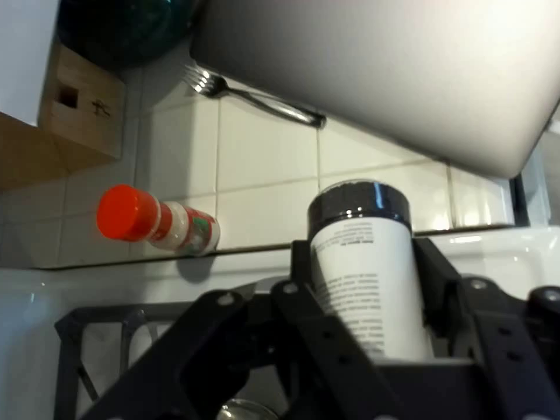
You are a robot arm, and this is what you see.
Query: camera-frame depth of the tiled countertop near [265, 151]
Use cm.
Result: 42.2 cm.
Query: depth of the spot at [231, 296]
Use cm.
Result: 12.0 cm.
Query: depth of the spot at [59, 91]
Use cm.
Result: 46.4 cm.
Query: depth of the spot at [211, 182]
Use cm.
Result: 44.3 cm.
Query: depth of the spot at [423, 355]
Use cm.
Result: 12.9 cm.
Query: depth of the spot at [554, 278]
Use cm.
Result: 29.4 cm.
